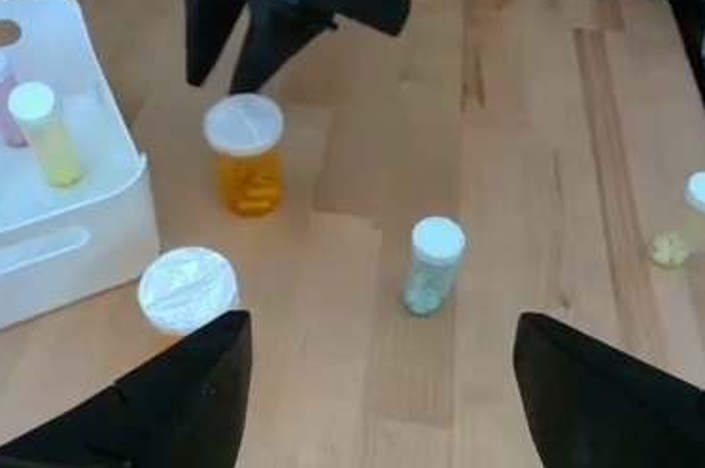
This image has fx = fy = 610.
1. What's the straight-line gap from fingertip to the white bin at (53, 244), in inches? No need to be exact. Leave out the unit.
10
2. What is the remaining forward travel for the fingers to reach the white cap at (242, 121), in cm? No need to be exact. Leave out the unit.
26
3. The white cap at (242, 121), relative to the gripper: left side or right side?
left
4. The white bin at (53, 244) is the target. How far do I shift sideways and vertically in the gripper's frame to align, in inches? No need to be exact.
left by 6 and down by 2
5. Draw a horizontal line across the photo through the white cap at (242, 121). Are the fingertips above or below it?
below
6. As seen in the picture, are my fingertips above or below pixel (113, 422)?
above
